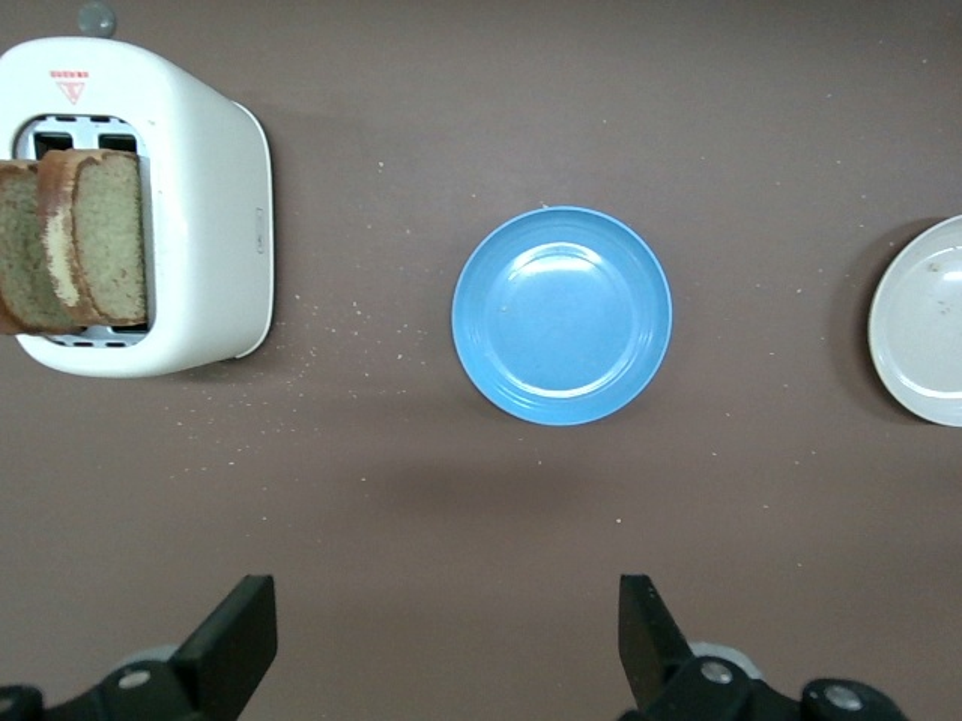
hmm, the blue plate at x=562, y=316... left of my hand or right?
right
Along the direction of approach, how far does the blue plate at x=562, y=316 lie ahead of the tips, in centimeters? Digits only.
39.0
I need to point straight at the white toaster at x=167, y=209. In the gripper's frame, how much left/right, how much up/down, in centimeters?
19.9 to the left, 14.6 up
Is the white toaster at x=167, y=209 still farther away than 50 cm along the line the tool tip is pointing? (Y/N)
N
